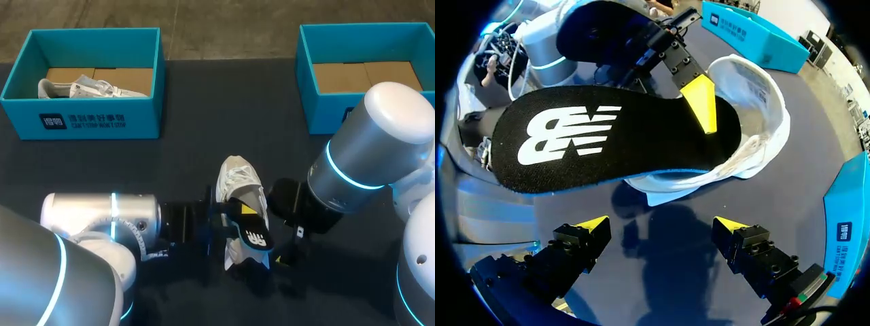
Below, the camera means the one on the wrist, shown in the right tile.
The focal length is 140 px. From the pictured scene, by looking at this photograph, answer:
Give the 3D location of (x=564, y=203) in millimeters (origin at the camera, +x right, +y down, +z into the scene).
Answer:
(-175, 65, 208)

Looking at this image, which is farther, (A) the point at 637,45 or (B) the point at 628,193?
(B) the point at 628,193

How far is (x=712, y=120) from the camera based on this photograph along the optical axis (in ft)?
0.301

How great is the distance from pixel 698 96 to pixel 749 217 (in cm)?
19.6

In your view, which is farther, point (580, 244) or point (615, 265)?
point (615, 265)

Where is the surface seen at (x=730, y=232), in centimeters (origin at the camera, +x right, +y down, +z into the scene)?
(4.3, 4.1, 7.5)

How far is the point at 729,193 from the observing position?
0.647 feet

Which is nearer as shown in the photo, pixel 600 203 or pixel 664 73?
pixel 600 203

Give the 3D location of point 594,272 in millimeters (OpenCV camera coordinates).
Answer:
(-112, 176, 172)

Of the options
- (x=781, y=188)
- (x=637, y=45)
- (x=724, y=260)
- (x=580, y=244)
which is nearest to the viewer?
(x=580, y=244)

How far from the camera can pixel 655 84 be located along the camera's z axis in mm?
265

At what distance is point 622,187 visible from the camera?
0.688 feet

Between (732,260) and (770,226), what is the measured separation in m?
0.182

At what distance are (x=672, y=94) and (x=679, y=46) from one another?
0.559 ft

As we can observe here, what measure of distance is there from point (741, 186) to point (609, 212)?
20.8 cm

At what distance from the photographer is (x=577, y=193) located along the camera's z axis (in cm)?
21.2

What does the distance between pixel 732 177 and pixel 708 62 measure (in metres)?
0.296

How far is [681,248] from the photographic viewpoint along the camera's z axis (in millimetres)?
180

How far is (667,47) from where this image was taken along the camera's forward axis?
0.092 meters

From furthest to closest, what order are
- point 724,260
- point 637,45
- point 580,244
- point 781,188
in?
point 781,188 > point 724,260 > point 637,45 > point 580,244

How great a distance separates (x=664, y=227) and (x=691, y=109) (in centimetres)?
15.9

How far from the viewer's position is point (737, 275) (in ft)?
0.518

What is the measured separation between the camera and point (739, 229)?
70 millimetres
